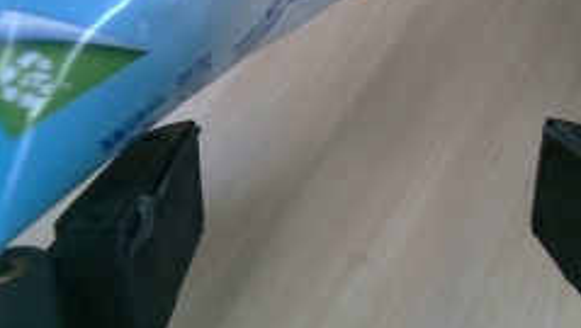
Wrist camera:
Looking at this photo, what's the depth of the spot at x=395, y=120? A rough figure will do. ~8in.
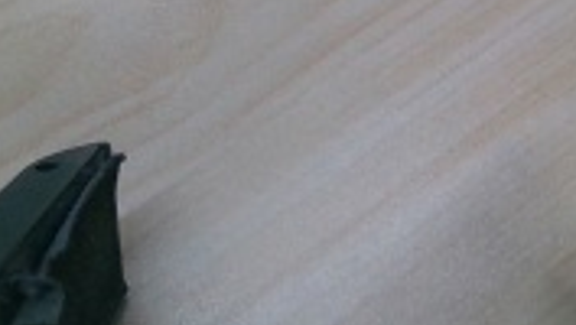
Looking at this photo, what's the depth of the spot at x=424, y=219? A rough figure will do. ~5in.
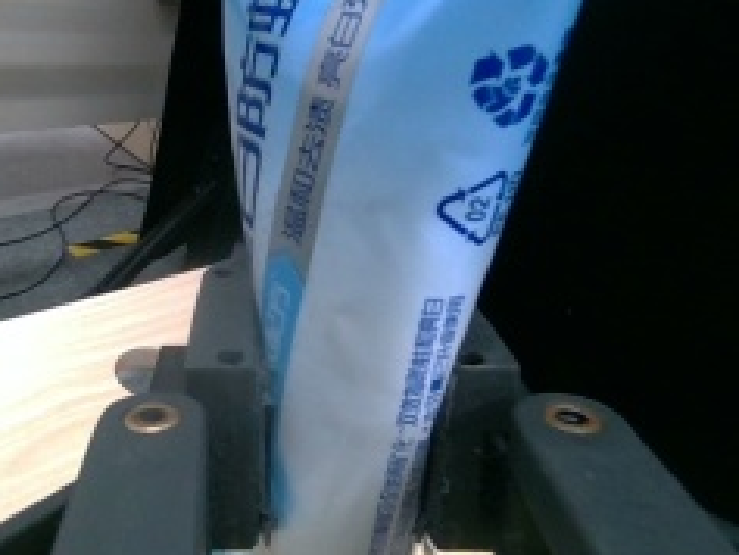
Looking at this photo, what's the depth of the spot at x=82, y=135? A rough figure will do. ~81in.
